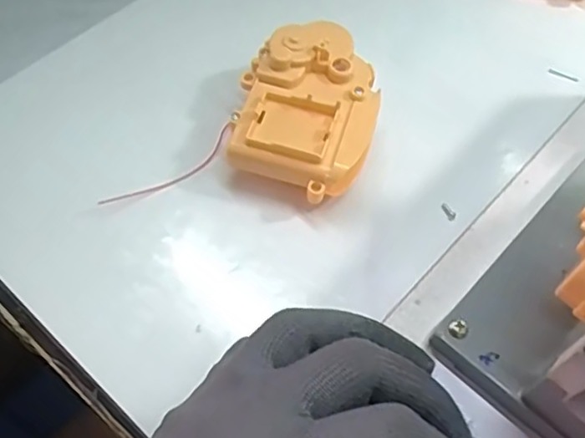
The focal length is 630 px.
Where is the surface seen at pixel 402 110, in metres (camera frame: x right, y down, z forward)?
(0.063, -0.062, 0.361)

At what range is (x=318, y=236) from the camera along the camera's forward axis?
0.32 m

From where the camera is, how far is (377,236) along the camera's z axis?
1.049 feet

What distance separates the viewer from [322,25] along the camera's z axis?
34.5 centimetres

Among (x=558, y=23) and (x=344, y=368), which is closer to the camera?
(x=344, y=368)

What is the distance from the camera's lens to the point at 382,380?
0.18 metres

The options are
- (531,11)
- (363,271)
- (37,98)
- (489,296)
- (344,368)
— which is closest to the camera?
(344,368)

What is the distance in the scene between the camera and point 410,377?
183mm

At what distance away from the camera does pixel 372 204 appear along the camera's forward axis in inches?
12.89

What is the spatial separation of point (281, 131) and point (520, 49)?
0.597 feet

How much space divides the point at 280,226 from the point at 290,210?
0.01 metres

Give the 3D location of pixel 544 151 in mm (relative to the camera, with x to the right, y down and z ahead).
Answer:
(106, -28, 264)

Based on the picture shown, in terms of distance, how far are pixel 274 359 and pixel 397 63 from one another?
0.25 m

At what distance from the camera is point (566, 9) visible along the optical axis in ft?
1.36

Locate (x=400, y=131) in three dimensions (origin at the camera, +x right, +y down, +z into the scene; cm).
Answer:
(6.1, -4.9, 35.2)

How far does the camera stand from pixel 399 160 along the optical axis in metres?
0.34

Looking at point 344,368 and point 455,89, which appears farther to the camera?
point 455,89

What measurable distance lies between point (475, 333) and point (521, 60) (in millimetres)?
240

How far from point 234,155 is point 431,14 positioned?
18.8cm

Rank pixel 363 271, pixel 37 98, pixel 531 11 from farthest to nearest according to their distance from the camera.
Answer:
pixel 531 11, pixel 37 98, pixel 363 271

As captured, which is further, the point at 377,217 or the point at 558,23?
the point at 558,23

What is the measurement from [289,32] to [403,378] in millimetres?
218

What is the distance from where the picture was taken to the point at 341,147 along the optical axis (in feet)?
1.02
